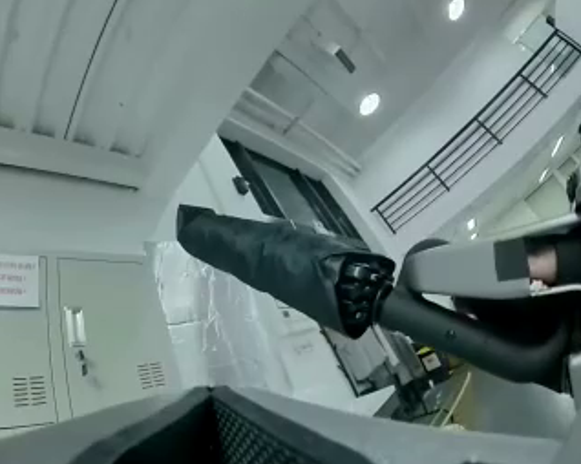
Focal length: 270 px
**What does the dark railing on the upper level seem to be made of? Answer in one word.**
Metal

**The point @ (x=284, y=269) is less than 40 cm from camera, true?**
yes

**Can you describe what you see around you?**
I'm in a pale indoor space with a high ceiling and round lights, and the view is tilted. A black robotic hand is holding a long, dark object in the middle of the view. There are light-coloured cabinet doors on the left and an upper level with a dark railing at the top right.

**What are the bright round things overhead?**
They are ceiling lights.

